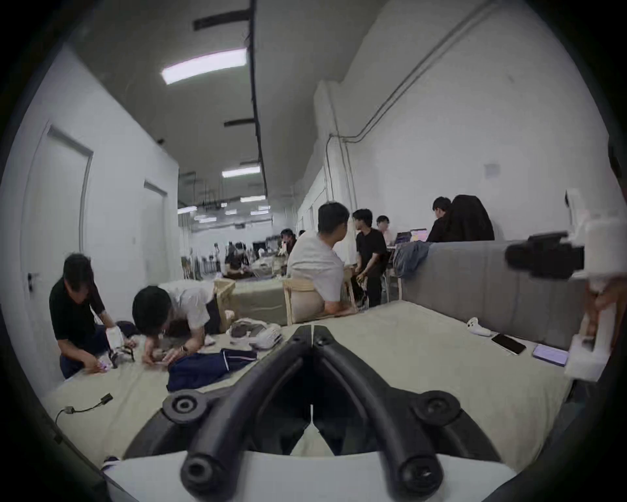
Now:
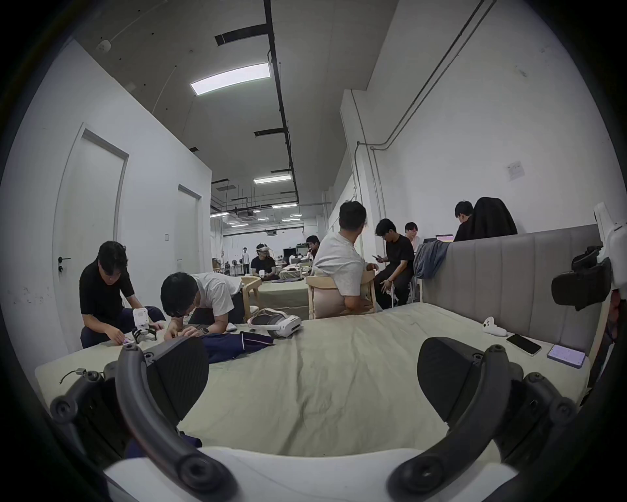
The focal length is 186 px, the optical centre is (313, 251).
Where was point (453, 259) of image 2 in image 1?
[433, 261]
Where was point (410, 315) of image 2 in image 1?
[393, 315]
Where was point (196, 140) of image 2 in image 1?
[164, 131]
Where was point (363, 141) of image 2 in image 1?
[336, 133]
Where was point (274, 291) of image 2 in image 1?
[248, 293]
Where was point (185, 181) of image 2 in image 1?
[151, 177]
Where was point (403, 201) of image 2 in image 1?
[376, 194]
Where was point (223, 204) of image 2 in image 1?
[190, 198]
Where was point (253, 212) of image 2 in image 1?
[221, 206]
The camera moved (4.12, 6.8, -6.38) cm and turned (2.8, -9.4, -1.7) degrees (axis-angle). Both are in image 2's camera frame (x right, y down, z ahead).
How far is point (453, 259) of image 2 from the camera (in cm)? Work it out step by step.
Same point in image 1: (433, 261)
Lens distortion: too large to triangulate
Depth by eye ≈ 79.2 cm
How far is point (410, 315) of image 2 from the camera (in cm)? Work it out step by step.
Same point in image 1: (393, 315)
Lens distortion: too large to triangulate
Depth by eye ≈ 91.2 cm
